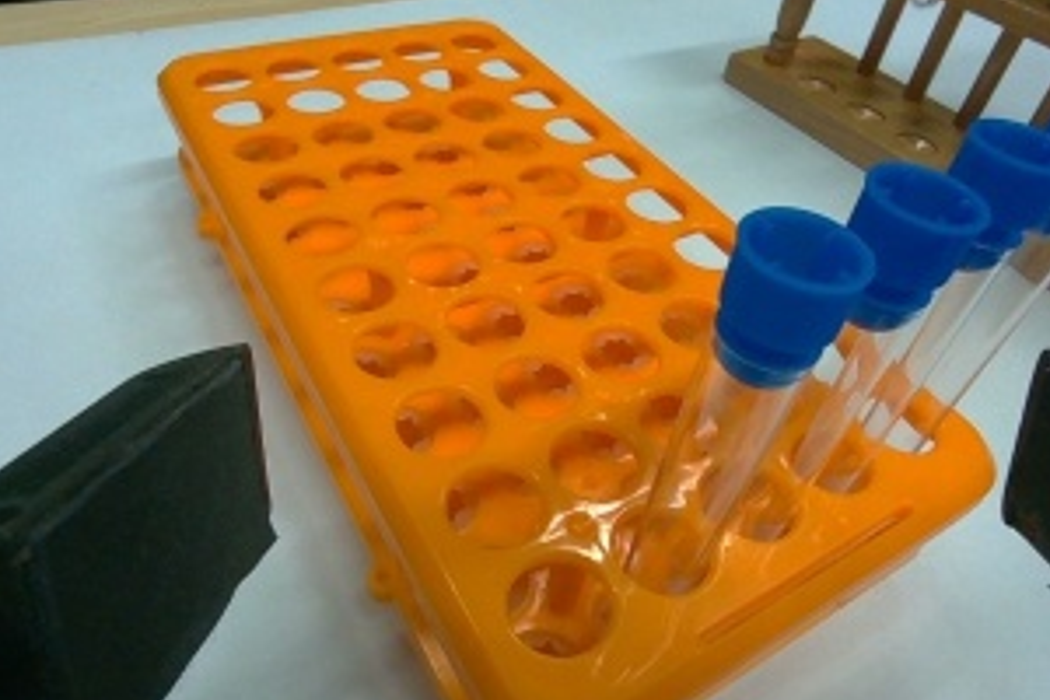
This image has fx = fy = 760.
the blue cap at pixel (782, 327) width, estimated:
1.5 cm
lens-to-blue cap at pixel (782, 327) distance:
9.0 cm
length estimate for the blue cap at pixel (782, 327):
2.2 cm
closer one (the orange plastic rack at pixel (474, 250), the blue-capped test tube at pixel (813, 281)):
the blue-capped test tube
